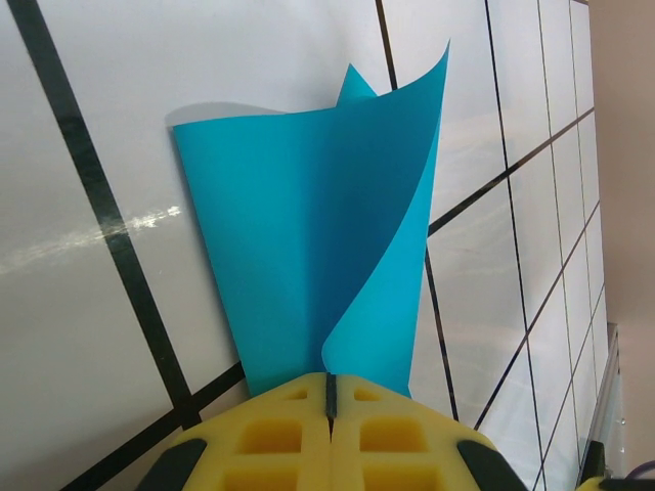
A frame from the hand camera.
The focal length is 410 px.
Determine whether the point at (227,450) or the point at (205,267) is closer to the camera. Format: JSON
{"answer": "point at (227,450)"}
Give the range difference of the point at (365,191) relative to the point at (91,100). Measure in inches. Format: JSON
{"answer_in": 1.4}
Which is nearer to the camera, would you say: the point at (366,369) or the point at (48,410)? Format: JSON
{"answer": "point at (48,410)"}
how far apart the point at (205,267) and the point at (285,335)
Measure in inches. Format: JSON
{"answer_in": 0.9}
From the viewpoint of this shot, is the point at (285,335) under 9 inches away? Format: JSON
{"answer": true}
